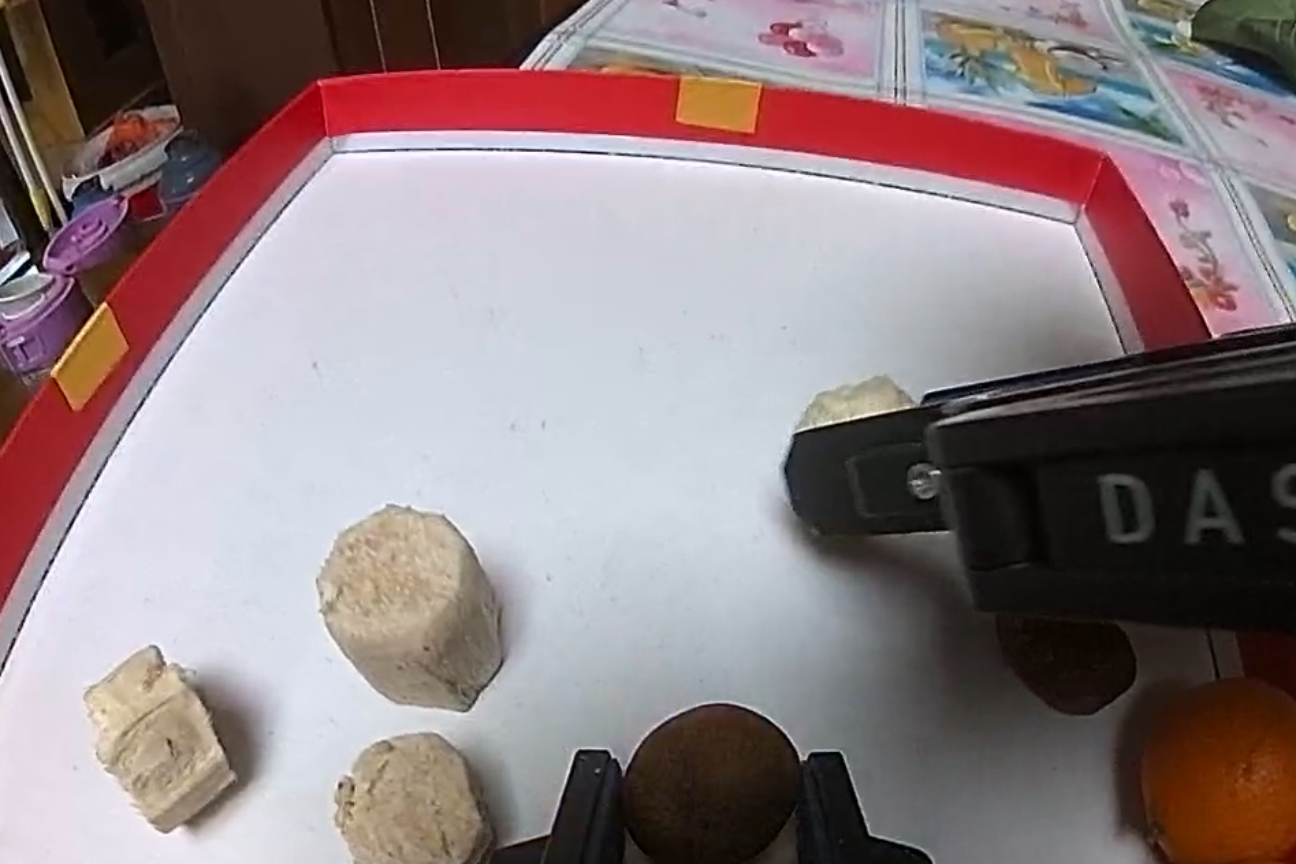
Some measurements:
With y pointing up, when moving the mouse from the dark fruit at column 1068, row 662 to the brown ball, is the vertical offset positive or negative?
Negative.

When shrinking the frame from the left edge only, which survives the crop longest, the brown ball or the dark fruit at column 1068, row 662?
The dark fruit.

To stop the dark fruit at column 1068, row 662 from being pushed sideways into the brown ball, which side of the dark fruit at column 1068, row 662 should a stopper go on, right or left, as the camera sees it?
Left.

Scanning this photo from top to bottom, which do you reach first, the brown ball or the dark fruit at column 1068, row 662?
The dark fruit.

